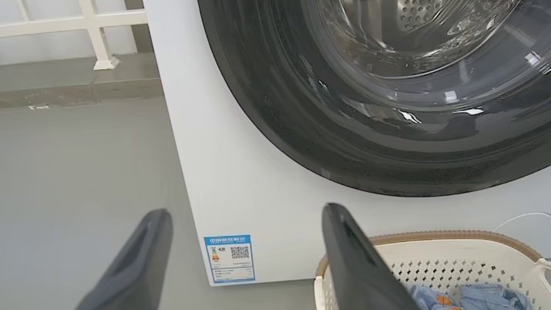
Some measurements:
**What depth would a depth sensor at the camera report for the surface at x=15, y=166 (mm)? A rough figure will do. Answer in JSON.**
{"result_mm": 850}

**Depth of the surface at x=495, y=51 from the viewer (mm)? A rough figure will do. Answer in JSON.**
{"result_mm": 421}

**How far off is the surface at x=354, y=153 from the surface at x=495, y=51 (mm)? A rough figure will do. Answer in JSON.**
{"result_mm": 193}

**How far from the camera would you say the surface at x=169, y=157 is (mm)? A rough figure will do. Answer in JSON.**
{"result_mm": 850}

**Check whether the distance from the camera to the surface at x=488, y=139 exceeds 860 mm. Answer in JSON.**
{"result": false}

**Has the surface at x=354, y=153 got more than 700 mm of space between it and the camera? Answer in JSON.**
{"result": false}

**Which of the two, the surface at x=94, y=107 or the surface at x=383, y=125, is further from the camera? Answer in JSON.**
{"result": "surface at x=94, y=107"}

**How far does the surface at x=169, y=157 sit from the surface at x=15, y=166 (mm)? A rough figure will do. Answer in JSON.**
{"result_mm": 367}

